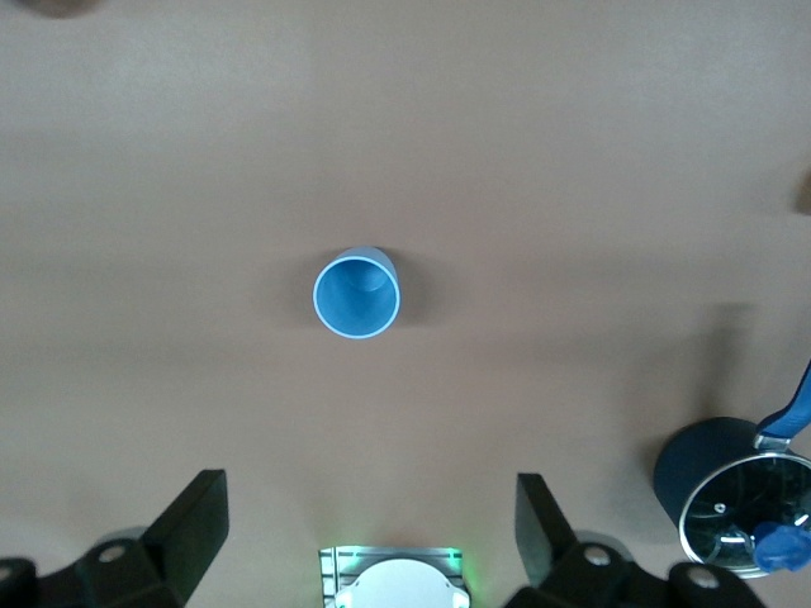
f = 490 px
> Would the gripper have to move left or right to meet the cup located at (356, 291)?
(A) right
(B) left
B
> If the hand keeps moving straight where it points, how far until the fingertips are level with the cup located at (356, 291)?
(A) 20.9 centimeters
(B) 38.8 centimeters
B
